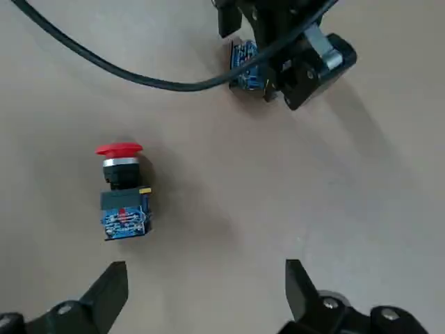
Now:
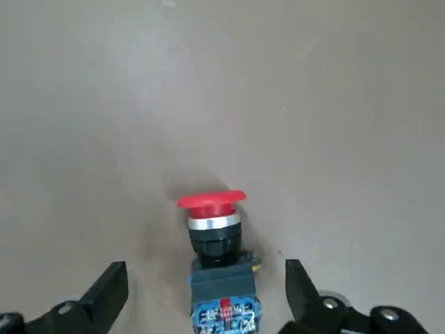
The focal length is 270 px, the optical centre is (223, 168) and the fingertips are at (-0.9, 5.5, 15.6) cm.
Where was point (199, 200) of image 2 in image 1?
[107, 148]
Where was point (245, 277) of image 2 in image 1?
[135, 196]
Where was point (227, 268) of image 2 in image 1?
[124, 190]
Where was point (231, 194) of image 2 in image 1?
[130, 145]
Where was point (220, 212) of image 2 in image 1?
[121, 155]
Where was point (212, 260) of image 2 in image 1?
[113, 184]
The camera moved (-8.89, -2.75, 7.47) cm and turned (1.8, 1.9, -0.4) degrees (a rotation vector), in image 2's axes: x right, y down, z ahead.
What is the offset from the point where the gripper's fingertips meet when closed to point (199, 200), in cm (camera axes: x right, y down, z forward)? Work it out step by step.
Match in image 1: (107, 148)
Lens distortion: small
With the camera's turn undone = (107, 148) rotated by (-1.8, -1.9, 0.4) degrees = (97, 155)
Shift in x = 97 - 199 = -102 px
Pixels from centre = 97 - 223 = -126 px
Depth = (focal length × move right - pixels from centre × move ahead) / shift = (270 × (-8.89) - (-126) × 7.47) / (-102) = (-2400.3 - (-941.22)) / (-102) = -1459.08 / (-102) = 14.3 cm
Right of the camera = (x - centre x) × depth / focal length = (199 - 223) × 14.3 / 270 = -1.3 cm
Down from the camera = (y - centre y) × depth / focal length = (200 - 168) × 14.3 / 270 = 1.7 cm
Offset = (right, down, depth) - fingertips = (-1.3, 1.7, 14.3) - (-0.9, 5.5, 15.6) = (-0.4, -3.8, -1.3) cm
Between the fingers? no
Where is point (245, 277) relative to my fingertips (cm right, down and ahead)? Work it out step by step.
Match in image 1: (135, 196)
Lens distortion: small
With the camera's turn undone = (135, 196) rotated by (-1.8, -1.9, 0.4) degrees = (124, 204)
Shift in x = 124 - 245 = -121 px
Pixels from centre = 124 - 223 = -99 px
Depth = (focal length × move right - pixels from centre × move ahead) / shift = (270 × (-8.89) - (-99) × 7.47) / (-121) = (-2400.3 - (-739.53)) / (-121) = -1660.77 / (-121) = 13.7 cm
Right of the camera = (x - centre x) × depth / focal length = (245 - 223) × 13.7 / 270 = 1.1 cm
Down from the camera = (y - centre y) × depth / focal length = (277 - 168) × 13.7 / 270 = 5.5 cm
Offset = (right, down, depth) - fingertips = (1.1, 5.5, 13.7) - (-0.9, 5.5, 15.6) = (2.0, 0.0, -1.9) cm
Between the fingers? yes
